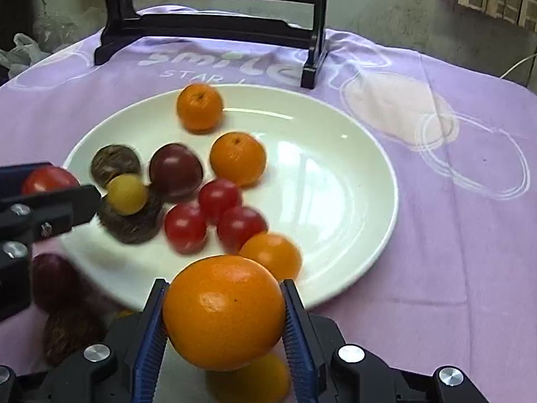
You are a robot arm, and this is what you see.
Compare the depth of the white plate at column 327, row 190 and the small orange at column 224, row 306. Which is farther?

the white plate

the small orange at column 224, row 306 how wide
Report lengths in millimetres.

37 mm

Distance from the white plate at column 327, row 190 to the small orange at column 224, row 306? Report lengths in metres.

0.189 m

